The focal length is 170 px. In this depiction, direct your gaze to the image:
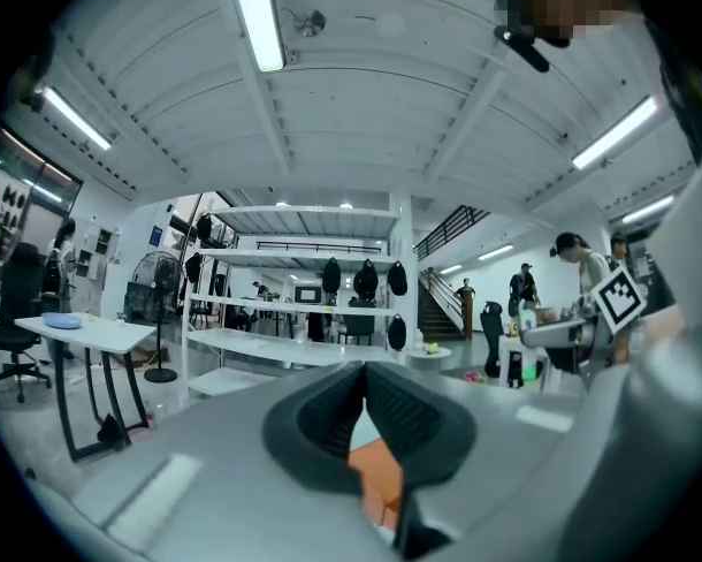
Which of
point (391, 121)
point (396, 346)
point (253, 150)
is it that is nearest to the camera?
point (396, 346)

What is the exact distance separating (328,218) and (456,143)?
1.57 meters

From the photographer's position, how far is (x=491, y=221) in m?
3.12

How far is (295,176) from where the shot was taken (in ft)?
6.80

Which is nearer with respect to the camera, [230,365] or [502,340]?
[502,340]

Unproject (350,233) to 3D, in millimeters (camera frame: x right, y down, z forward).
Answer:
(-9, -542, 1919)

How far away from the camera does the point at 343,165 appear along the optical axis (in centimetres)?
206.8

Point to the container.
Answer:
[379,471]

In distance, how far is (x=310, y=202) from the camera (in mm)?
6004

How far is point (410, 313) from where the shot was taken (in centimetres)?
165.3

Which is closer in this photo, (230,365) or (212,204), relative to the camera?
(212,204)

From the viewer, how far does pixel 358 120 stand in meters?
1.42

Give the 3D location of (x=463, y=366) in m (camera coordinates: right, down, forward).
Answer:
(1.532, 1.203, 2.002)

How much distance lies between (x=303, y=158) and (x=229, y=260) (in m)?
1.59

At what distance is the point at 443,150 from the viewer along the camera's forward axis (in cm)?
153.3

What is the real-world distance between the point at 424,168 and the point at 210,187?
320.0 cm

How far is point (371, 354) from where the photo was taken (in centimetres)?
149.7

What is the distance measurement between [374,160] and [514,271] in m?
4.40
